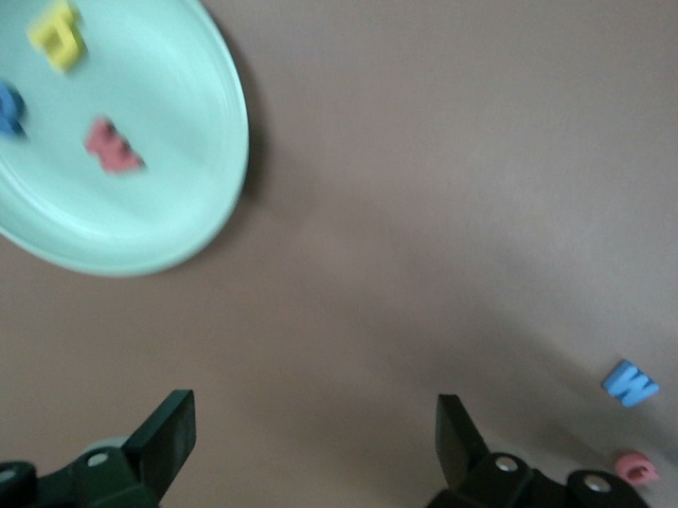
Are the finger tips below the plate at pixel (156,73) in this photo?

Yes

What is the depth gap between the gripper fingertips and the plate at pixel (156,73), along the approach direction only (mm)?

107mm

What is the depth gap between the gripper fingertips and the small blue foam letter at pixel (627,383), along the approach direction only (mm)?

179mm

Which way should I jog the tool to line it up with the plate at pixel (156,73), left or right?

Left

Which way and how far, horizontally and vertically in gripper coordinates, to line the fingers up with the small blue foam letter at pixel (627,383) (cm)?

Right 25cm / down 6cm

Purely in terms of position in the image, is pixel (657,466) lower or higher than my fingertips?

Lower

